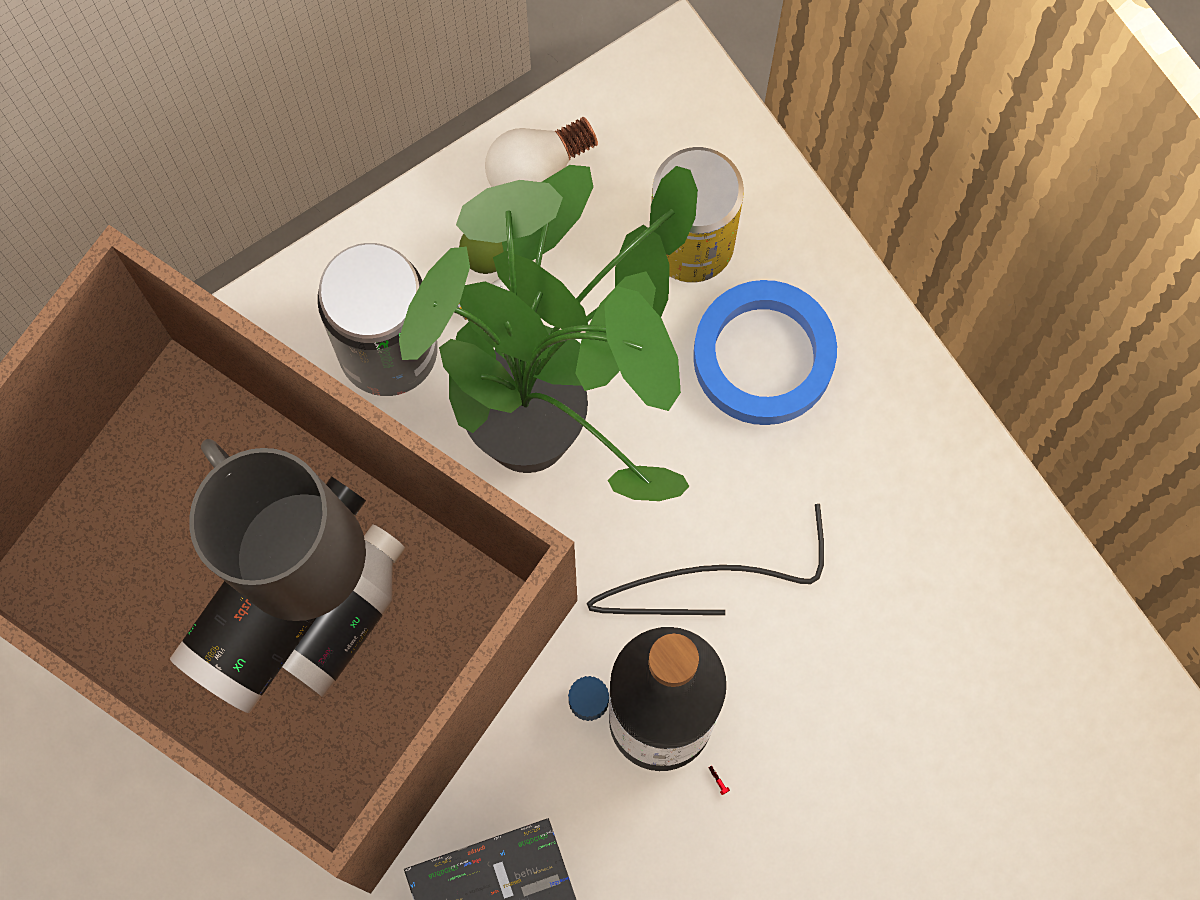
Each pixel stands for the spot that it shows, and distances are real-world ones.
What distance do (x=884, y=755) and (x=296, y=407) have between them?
1.629 feet

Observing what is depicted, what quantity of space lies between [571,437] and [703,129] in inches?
11.78

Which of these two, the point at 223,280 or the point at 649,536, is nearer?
the point at 649,536

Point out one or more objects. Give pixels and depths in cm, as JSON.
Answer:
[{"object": "can", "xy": [712, 213], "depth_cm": 160.7}, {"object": "mug", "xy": [274, 531], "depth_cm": 154.0}]

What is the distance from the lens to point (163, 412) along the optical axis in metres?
1.695

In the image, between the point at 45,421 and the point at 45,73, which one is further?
the point at 45,73

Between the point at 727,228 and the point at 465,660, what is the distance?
370 mm

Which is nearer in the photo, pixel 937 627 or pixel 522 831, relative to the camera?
pixel 522 831

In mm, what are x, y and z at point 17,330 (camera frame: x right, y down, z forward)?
(-589, -121, 2267)

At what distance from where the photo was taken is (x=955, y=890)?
5.294ft

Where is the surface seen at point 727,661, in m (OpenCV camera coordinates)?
(0.094, 0.156, 1.653)

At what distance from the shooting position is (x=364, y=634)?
1.616 metres

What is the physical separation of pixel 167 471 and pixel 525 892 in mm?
445

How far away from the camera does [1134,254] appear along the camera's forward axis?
1.610 metres

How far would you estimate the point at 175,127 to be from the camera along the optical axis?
208.7 centimetres

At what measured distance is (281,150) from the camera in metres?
2.276

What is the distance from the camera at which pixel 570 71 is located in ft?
5.789

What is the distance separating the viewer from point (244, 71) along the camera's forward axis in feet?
6.802
